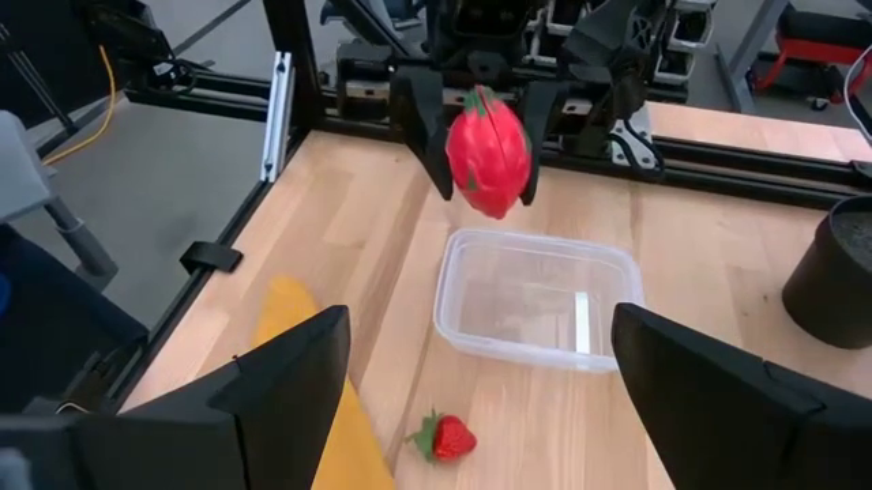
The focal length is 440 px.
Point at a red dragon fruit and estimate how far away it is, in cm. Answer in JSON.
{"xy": [487, 154], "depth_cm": 23.2}
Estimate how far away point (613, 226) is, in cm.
49.0
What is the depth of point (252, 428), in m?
0.06
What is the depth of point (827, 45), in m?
1.92
